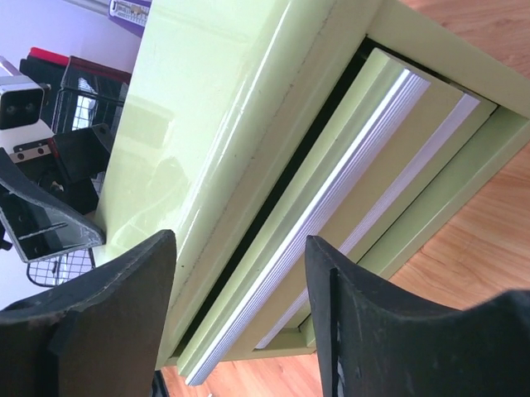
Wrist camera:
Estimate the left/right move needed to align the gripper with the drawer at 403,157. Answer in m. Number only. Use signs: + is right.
0.080

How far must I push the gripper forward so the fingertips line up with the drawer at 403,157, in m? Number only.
0.046

